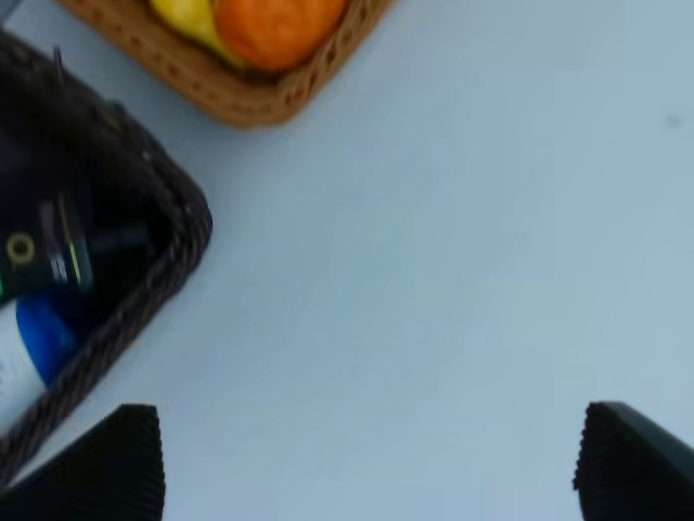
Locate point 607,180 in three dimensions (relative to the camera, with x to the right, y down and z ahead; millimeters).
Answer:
(148, -44, 378)

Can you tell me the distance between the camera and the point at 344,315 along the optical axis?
383mm

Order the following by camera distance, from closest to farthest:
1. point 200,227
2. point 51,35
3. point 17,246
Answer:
point 200,227 < point 17,246 < point 51,35

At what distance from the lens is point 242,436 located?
0.384 meters

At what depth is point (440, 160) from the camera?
0.383 meters

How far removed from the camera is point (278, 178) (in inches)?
15.29

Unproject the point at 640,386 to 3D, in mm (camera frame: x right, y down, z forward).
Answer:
(164, 72, 374)

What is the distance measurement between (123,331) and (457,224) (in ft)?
0.626

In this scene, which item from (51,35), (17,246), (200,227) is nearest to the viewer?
(200,227)

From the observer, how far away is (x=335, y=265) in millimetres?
385

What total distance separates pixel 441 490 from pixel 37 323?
0.235 metres

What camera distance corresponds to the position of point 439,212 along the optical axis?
0.382 meters

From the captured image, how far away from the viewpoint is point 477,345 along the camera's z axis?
379mm

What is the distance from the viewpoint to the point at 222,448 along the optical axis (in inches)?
15.13

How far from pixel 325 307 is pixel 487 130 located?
0.139 meters

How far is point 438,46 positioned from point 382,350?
0.589ft

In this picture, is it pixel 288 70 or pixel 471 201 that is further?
pixel 471 201

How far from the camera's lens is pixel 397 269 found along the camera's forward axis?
38.2cm

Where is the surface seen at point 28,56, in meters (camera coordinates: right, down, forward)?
(-0.142, -0.090, 0.297)

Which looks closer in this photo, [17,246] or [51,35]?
[17,246]

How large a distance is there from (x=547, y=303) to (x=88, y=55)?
306mm

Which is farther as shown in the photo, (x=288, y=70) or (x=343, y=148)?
(x=343, y=148)

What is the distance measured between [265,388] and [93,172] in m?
0.154
